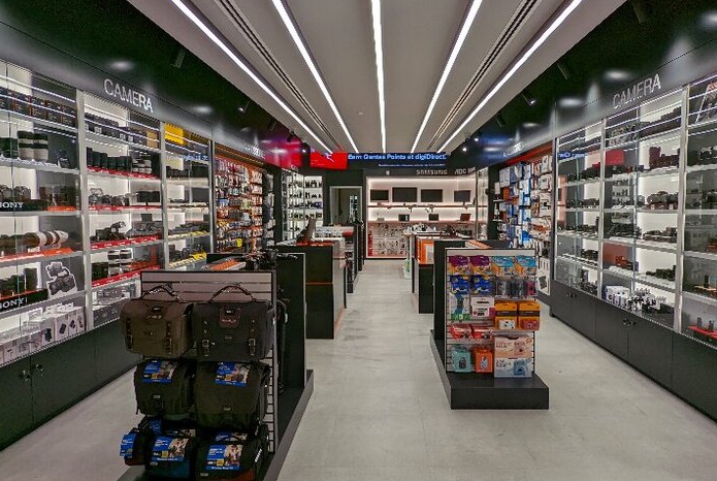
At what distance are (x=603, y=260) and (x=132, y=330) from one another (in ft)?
18.2

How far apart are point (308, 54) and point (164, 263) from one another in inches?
131

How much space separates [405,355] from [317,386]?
51.8 inches

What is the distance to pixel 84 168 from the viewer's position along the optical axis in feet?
14.5

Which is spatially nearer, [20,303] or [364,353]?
[20,303]

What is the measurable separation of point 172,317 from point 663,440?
3521 mm

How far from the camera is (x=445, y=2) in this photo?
4.19 metres

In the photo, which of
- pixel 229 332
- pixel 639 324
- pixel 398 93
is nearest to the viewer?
pixel 229 332

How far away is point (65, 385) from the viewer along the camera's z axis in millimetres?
3935

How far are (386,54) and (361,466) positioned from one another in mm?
4858

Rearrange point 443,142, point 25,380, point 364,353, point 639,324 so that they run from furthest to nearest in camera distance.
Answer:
point 443,142
point 364,353
point 639,324
point 25,380

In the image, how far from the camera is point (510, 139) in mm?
9977

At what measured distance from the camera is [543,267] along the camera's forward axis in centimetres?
827

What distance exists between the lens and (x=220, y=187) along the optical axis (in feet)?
26.6

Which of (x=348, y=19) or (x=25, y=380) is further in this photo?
(x=348, y=19)

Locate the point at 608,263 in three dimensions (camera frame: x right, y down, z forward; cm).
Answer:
(329, 30, 563)

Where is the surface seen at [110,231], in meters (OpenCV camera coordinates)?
(-2.78, -0.10, 5.14)

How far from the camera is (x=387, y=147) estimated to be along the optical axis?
14.8 meters

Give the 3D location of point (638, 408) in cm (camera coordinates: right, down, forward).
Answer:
(244, 146, 375)

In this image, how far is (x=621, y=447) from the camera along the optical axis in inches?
123

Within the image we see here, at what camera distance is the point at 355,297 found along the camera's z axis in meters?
8.88

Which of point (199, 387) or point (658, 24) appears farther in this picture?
point (658, 24)

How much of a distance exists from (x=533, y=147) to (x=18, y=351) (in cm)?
801
